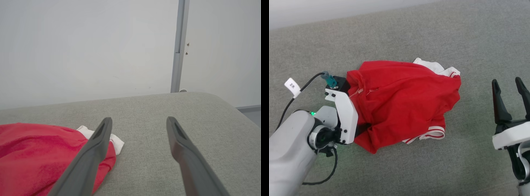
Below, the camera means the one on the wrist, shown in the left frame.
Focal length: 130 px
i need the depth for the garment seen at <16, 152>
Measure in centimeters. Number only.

18.9

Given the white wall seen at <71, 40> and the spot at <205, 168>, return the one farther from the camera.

white wall seen at <71, 40>

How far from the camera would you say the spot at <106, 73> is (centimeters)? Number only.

56.7

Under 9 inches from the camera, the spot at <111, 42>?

no

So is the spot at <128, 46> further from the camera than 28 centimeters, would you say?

yes

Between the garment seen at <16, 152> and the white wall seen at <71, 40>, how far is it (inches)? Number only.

16.5

